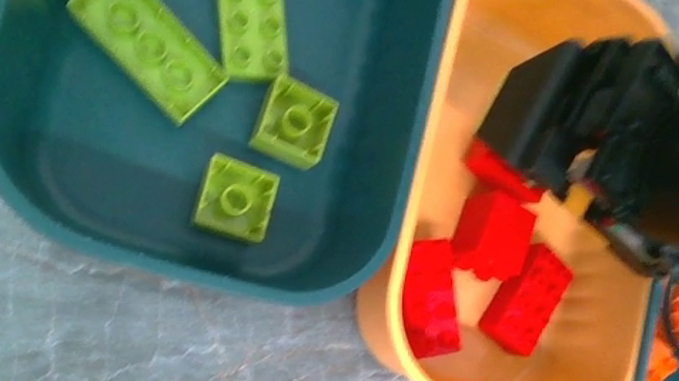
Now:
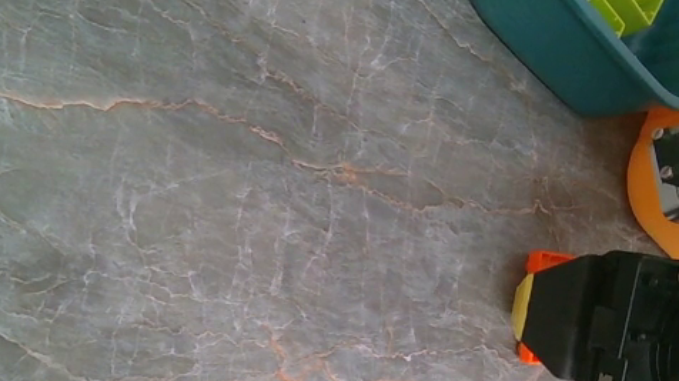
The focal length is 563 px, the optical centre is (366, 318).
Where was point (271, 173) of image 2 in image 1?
out of view
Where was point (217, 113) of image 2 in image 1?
out of view
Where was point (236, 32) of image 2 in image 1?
out of view
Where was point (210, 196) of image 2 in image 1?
out of view
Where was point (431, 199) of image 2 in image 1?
out of view
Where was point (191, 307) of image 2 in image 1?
out of view
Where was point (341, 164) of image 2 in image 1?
out of view
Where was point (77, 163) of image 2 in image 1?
out of view
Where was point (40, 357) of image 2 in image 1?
out of view
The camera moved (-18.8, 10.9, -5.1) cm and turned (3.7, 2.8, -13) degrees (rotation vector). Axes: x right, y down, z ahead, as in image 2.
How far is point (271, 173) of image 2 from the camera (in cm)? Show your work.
Match in image 1: out of view, so can't triangulate
Depth ~ 25.2 cm
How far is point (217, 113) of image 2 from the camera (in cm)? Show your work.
Match in image 1: out of view, so can't triangulate
Depth ~ 23.9 cm
